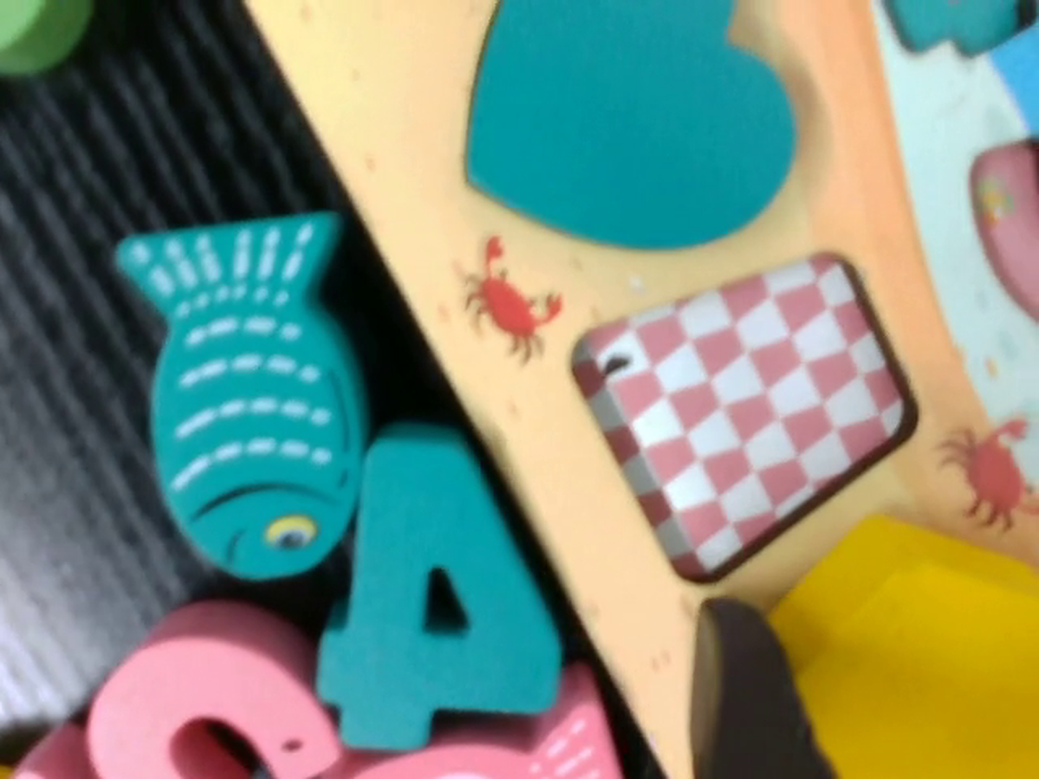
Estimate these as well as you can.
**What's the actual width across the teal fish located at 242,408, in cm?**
Approximately 2 centimetres.

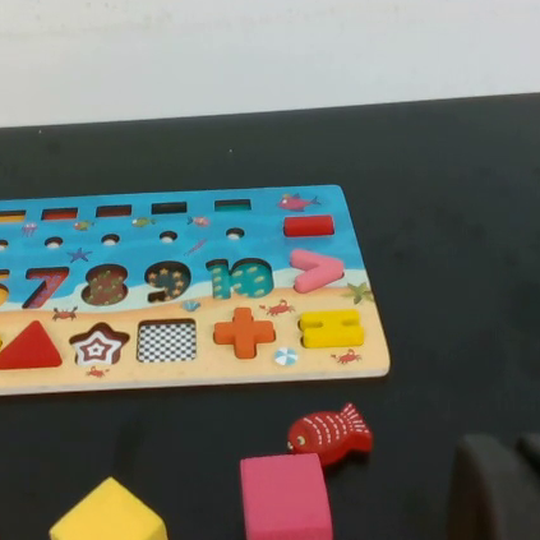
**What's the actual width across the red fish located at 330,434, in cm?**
Approximately 3 centimetres.

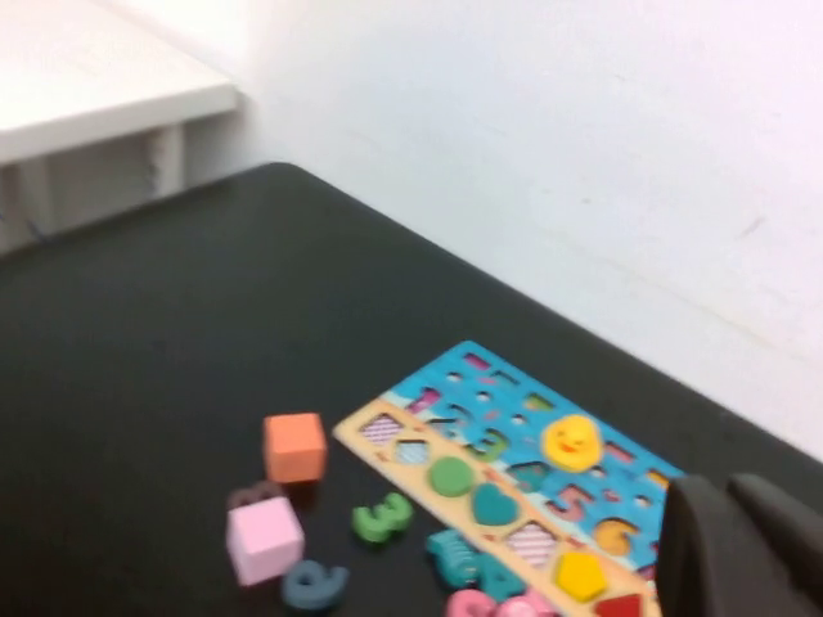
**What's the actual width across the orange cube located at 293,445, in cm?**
Approximately 4 centimetres.

